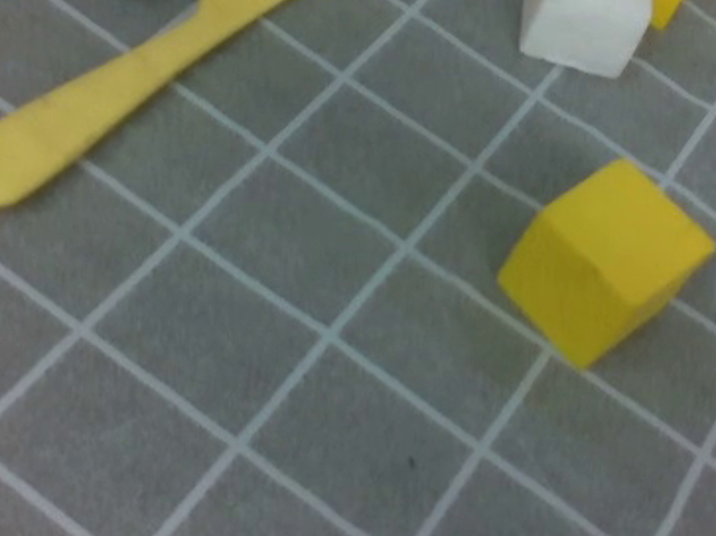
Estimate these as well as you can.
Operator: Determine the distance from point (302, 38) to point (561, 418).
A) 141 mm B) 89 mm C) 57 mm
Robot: A)
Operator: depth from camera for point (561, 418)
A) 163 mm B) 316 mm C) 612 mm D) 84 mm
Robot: B)
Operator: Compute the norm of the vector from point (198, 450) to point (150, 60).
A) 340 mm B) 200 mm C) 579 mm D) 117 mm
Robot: D)
